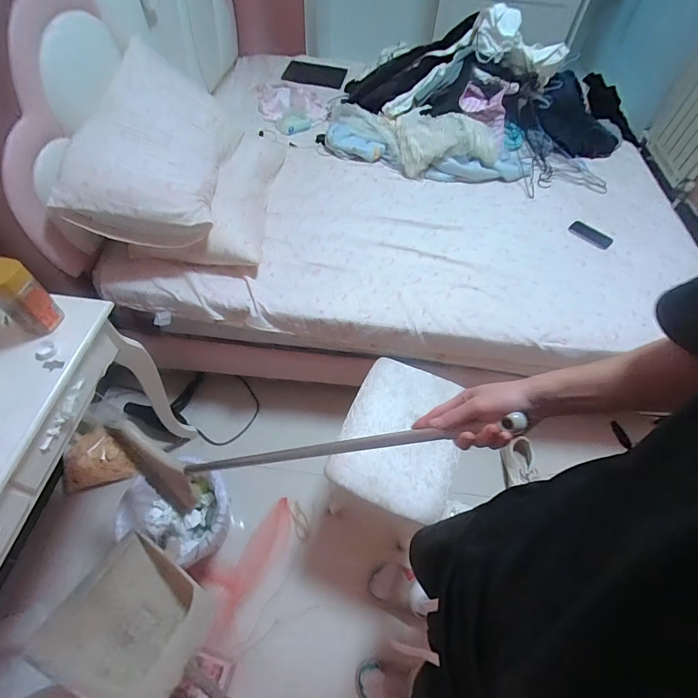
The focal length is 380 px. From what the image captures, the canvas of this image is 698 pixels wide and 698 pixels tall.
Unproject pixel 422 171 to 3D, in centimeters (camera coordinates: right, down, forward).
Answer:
(28.1, -67.6, 145.8)

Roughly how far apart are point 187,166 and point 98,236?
327mm

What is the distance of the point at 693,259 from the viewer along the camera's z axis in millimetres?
1434

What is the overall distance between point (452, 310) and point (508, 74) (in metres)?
1.11

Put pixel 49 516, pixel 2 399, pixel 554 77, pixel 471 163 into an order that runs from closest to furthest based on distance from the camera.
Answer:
pixel 2 399 → pixel 49 516 → pixel 471 163 → pixel 554 77

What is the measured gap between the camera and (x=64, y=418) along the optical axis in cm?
74.0

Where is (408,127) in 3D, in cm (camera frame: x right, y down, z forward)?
(22.4, -83.7, 144.8)

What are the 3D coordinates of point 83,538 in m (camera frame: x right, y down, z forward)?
(-0.850, 0.608, 1.229)

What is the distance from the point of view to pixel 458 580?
0.41 m

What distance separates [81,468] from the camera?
128.8 centimetres

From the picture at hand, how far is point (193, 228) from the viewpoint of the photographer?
42.09 inches

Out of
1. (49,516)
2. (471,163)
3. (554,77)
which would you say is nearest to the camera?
(49,516)

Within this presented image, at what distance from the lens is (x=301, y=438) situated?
1300 mm

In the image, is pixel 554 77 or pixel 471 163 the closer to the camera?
pixel 471 163

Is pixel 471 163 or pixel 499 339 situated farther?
pixel 471 163

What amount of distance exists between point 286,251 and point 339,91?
48.21 inches

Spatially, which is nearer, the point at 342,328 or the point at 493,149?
the point at 342,328

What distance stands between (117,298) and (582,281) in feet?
4.88

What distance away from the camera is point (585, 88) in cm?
187.2

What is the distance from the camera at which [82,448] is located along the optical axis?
1297 millimetres

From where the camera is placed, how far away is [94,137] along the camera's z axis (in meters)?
1.03

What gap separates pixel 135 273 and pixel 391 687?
1.36 m

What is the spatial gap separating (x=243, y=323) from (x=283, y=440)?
1.395 ft
